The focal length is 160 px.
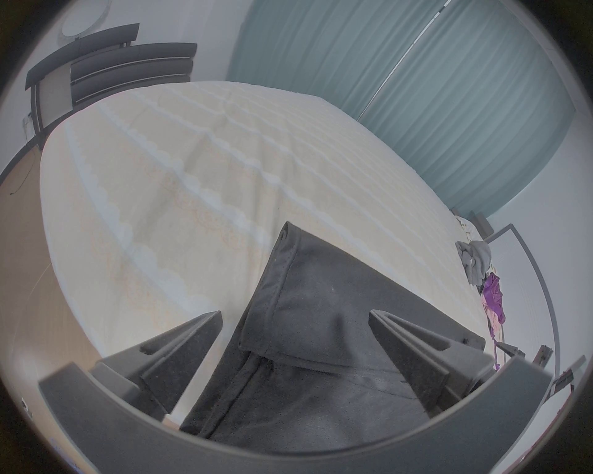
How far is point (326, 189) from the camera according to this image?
22.8 cm

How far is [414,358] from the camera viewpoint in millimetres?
46

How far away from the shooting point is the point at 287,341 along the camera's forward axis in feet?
0.303

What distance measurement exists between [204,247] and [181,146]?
138mm

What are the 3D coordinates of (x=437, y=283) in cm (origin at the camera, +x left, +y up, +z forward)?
(-28.5, -9.3, 24.8)

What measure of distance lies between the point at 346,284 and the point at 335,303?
0.024 metres

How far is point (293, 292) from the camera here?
0.116m

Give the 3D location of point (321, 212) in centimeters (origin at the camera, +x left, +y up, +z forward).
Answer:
(-3.2, 3.0, 19.5)

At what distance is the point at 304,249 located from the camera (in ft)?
0.456

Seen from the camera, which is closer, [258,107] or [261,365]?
[261,365]

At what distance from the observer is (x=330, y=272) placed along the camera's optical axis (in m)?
0.140

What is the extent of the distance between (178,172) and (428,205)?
78.7 cm

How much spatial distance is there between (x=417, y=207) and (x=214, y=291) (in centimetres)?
56.1

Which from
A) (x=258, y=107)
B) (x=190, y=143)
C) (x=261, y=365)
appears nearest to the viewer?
(x=261, y=365)

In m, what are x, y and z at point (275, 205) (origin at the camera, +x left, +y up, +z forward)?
(0.021, 0.033, 0.167)

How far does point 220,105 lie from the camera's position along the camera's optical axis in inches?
9.76

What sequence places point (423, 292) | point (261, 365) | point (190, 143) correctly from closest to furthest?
point (261, 365) < point (190, 143) < point (423, 292)

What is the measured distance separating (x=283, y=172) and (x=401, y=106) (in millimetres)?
1520

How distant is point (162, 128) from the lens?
152mm

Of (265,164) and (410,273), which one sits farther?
(410,273)

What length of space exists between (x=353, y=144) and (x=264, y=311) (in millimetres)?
532

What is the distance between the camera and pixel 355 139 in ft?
1.728

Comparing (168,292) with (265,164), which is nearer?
(168,292)
